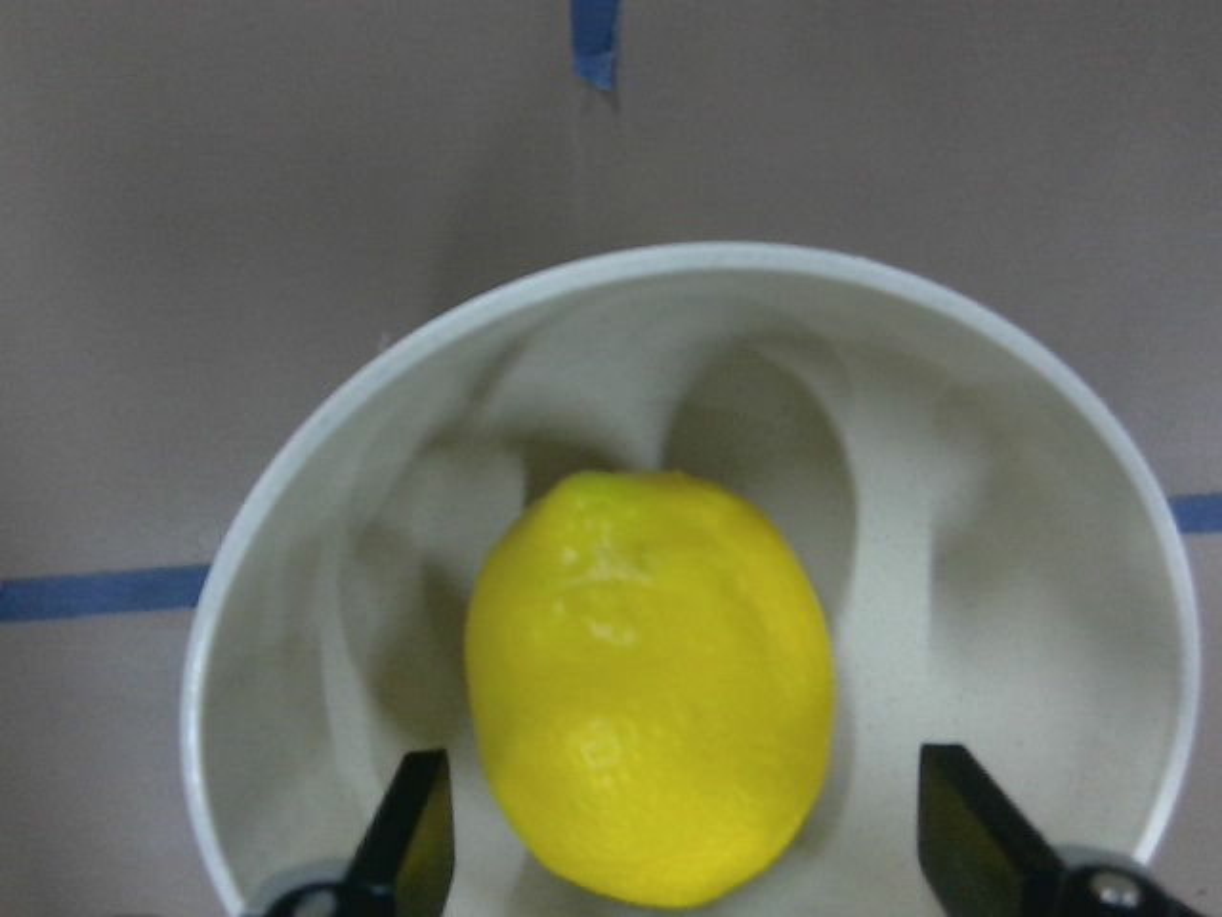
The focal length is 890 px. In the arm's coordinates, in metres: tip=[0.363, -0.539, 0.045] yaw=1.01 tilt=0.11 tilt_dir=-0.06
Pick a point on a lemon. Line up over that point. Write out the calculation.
Lemon: at (652, 654)
Where the gripper would land: (680, 778)
Gap right in the picture ≈ -0.005 m
Gap up in the picture ≈ 0.031 m
Picture right, in the arm's axes = (cos(yaw), sin(yaw)) = (cos(1.01), sin(1.01)) = (0.532, 0.847)
Picture up, in the arm's axes = (-sin(yaw), cos(yaw)) = (-0.847, 0.532)
Move = gap right × picture right + gap up × picture up = -0.005 × (0.532, 0.847) + 0.031 × (-0.847, 0.532) = (-0.029, 0.012) m
New position = tip + move = (0.363, -0.539) + (-0.029, 0.012) = (0.334, -0.527) m
Distance to move = √((-0.029)² + 0.012²) = 0.031 m
Lined up already (within 0.02 m)? 0.031 ≥ 0.02, so no
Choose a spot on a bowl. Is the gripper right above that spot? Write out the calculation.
Bowl: at (974, 516)
Where the gripper would land: (680, 778)
Gap right in the picture ≈ 0.058 m
Gap up in the picture ≈ 0.043 m
Picture right, in the arm's axes = (cos(yaw), sin(yaw)) = (cos(1.01), sin(1.01)) = (0.532, 0.847)
Picture up, in the arm's axes = (-sin(yaw), cos(yaw)) = (-0.847, 0.532)
Move = gap right × picture right + gap up × picture up = 0.058 × (0.532, 0.847) + 0.043 × (-0.847, 0.532) = (-0.006, 0.072) m
New position = tip + move = (0.363, -0.539) + (-0.006, 0.072) = (0.357, -0.467) m
Distance to move = √((-0.006)² + 0.072²) = 0.072 m
Lined up (within 0.02 m)? 0.072 ≥ 0.02, so no
